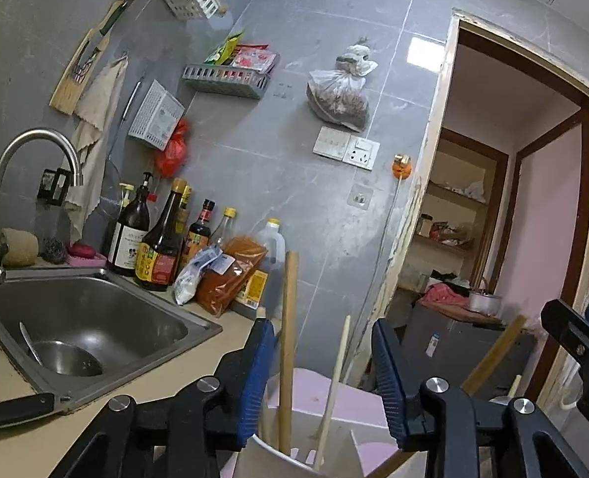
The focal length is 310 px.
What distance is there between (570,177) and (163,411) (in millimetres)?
1758

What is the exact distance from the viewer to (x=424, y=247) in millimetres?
2023

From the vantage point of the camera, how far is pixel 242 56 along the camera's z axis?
2.620ft

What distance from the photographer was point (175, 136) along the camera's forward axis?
802 mm

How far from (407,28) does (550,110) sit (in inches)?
51.49

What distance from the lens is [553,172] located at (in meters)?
1.216

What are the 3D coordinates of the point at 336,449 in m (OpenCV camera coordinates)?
(0.025, 0.137, 0.162)

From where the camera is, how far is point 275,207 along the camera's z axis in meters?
0.826

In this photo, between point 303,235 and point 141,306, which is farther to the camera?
point 303,235

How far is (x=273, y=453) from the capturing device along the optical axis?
0.112 m

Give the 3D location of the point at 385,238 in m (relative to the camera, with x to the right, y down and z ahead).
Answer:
(0.240, -0.003, 0.780)

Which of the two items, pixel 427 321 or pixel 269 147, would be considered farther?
pixel 427 321

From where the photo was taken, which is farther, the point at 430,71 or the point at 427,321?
the point at 427,321

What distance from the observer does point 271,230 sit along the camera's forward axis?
756 millimetres

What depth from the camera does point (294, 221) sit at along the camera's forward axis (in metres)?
0.815

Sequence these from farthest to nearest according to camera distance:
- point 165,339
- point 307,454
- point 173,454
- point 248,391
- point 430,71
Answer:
point 430,71 > point 165,339 > point 307,454 > point 248,391 > point 173,454

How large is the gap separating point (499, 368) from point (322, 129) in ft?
3.954

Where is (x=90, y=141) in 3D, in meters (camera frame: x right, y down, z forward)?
(-0.448, -0.213, 0.527)

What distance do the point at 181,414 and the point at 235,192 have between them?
816 millimetres

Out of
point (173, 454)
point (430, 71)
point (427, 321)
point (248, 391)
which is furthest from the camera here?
point (427, 321)

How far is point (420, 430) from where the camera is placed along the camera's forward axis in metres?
0.064

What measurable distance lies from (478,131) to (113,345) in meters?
2.443

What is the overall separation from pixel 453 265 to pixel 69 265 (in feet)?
7.207
